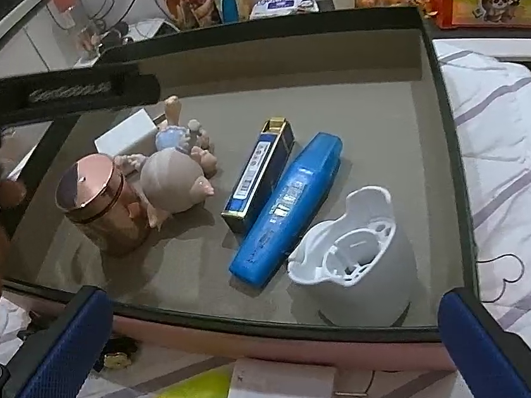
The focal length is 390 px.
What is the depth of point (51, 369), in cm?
7.0
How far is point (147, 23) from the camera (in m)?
1.174
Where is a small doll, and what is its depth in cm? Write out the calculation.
Location: (179, 162)
Edge pixels: (140, 190), (195, 159)
Apparent size = √((195 − 140)² + (190 − 159)²) = 63 px
True size ≈ 4.0 cm
Depth = focal length × true size / apparent size = 390 × 4.0 / 63 = 24.8 cm
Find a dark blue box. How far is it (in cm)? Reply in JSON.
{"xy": [258, 168], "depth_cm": 23.3}
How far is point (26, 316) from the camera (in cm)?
22.8
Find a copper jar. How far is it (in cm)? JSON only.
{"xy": [103, 200], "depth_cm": 21.0}
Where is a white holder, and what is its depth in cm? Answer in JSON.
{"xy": [359, 254], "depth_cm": 17.3}
